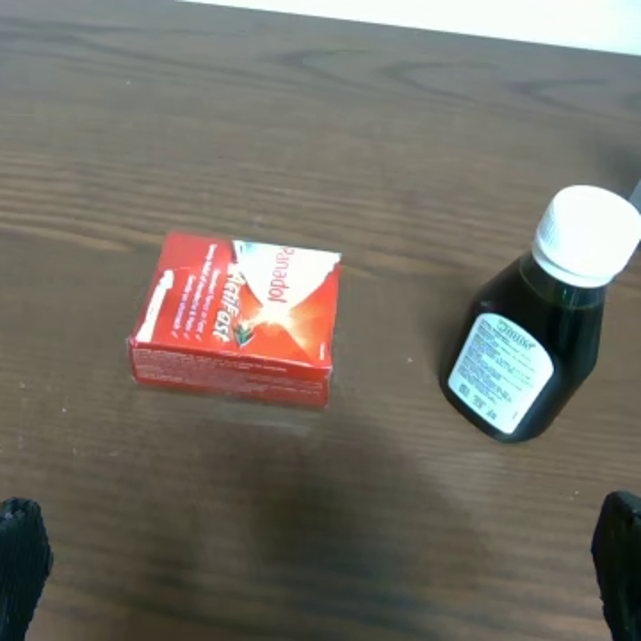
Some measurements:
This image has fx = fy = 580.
How wide does the hand have to open to take the red box at x=234, y=335 in m?
Approximately 0.079 m
The white cap at x=590, y=232 — how wide is it in reality in m?
Approximately 0.030 m
What distance is the white cap at x=590, y=232 from the camera at in m?
Approximately 0.183 m
